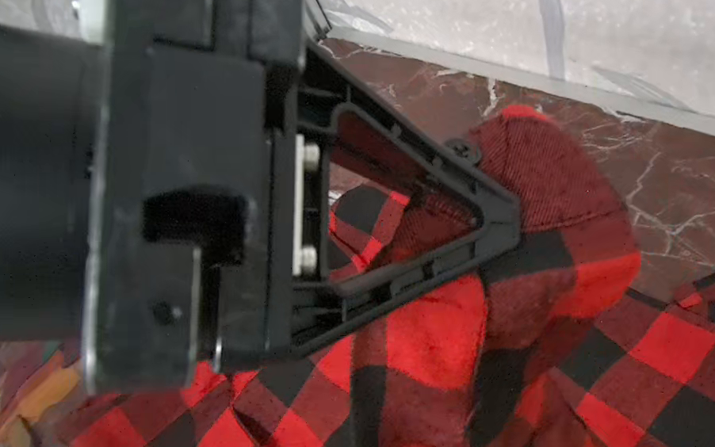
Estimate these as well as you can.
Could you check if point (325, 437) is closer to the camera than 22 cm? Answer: No.
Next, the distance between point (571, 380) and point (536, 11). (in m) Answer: Around 0.338 m.
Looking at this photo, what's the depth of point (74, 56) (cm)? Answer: Around 10.9 cm.
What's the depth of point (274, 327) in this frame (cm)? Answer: Around 10.7 cm.
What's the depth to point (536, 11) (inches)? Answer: Around 19.7 in.
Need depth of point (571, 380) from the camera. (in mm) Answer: Around 321 mm.
